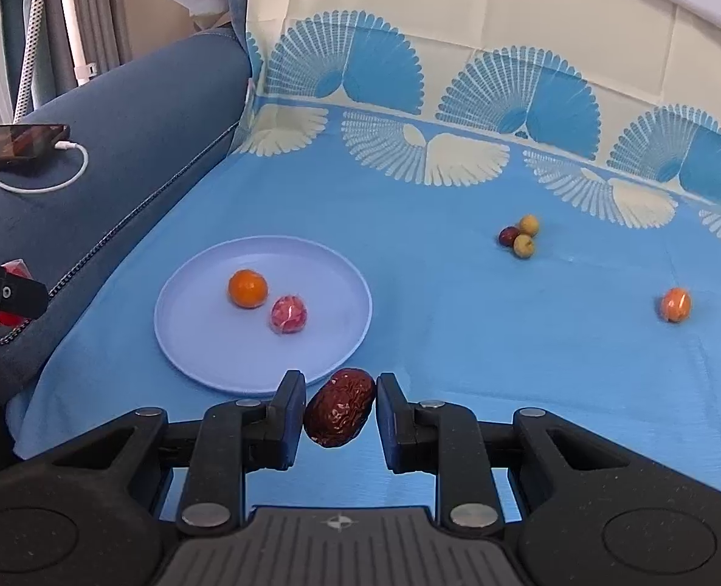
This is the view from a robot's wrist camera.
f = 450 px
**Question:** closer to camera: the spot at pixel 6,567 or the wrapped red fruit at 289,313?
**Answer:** The spot at pixel 6,567

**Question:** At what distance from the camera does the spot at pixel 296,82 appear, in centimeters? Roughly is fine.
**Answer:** About 70 centimetres

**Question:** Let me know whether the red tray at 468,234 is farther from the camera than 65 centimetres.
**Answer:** I don't see any red tray in this image.

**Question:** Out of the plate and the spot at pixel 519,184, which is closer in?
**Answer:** The plate

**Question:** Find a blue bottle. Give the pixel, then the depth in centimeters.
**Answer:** I'd need a view that shows the blue bottle, and this one doesn't.

